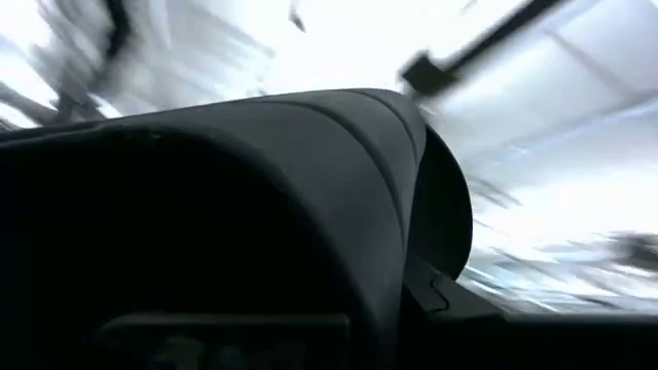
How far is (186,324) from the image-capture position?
3.4cm

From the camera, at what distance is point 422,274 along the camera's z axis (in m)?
0.07

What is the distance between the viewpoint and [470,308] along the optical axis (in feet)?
0.19

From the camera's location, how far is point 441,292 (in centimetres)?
6.5

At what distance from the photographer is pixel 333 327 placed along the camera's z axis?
0.03 metres

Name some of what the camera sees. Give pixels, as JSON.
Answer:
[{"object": "slide", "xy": [257, 207]}]

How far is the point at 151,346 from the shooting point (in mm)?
35

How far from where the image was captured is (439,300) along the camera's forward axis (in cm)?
6.2

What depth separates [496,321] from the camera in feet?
0.12
